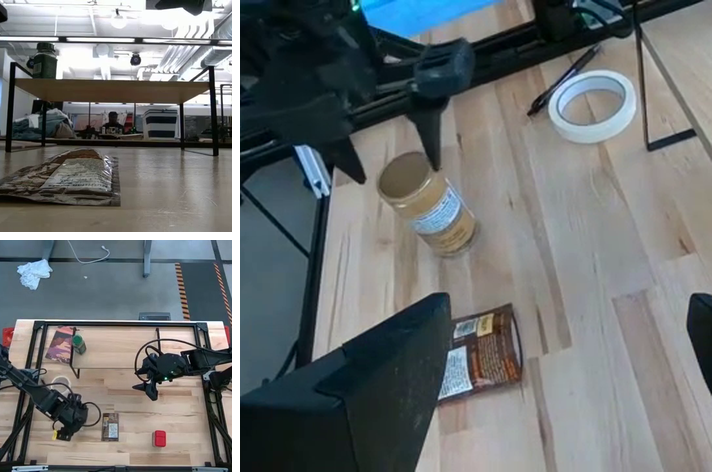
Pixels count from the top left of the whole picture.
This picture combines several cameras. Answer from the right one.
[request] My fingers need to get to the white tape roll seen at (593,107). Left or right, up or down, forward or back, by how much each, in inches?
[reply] right by 2.4 inches, then up by 0.9 inches, then forward by 17.4 inches
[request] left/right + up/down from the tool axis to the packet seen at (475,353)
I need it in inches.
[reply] left by 2.5 inches, then down by 7.0 inches
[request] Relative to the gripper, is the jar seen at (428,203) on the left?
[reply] yes
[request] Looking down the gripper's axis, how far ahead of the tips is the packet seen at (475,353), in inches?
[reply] 9.0 inches
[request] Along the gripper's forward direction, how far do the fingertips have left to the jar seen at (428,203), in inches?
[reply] 10.7 inches
